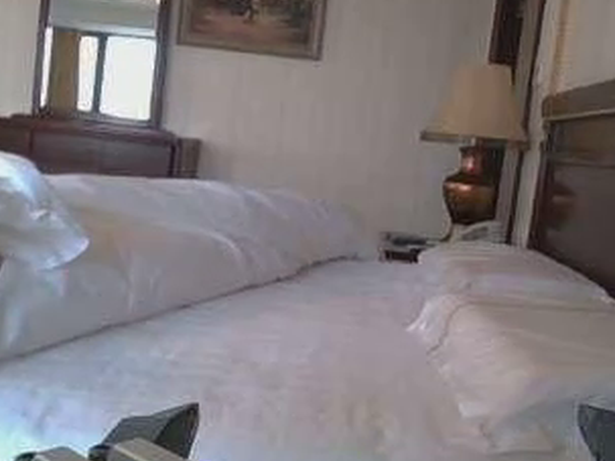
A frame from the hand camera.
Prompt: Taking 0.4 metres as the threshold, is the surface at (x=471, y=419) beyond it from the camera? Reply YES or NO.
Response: YES.

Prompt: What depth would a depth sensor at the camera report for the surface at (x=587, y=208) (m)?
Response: Close to 2.12 metres.

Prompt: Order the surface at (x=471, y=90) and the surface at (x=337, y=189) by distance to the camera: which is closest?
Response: The surface at (x=471, y=90), I think.

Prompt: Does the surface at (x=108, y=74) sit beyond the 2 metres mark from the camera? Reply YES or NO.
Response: YES.

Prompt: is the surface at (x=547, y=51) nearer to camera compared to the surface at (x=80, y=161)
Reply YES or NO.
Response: YES.

